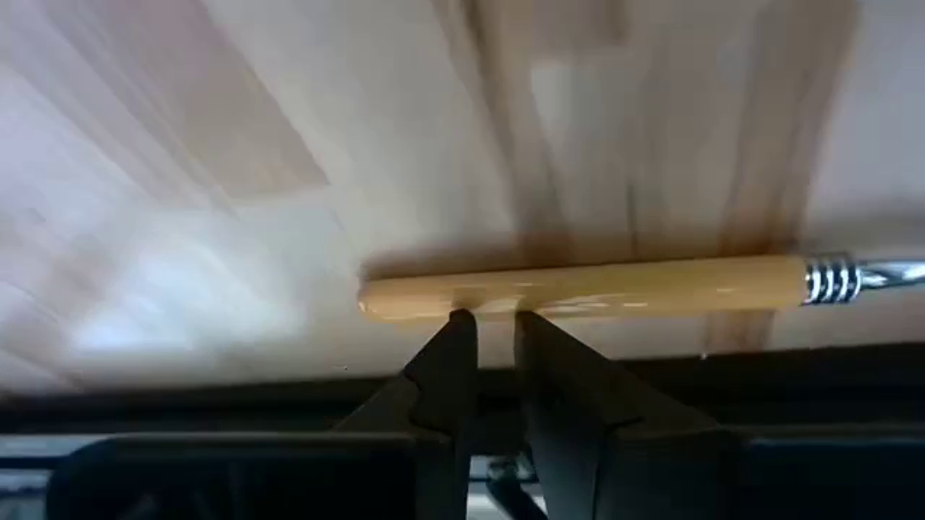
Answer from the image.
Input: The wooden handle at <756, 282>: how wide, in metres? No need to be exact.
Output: 0.01 metres
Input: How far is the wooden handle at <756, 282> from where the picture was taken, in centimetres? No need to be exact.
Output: 9 centimetres
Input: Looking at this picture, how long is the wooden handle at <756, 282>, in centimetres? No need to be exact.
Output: 9 centimetres
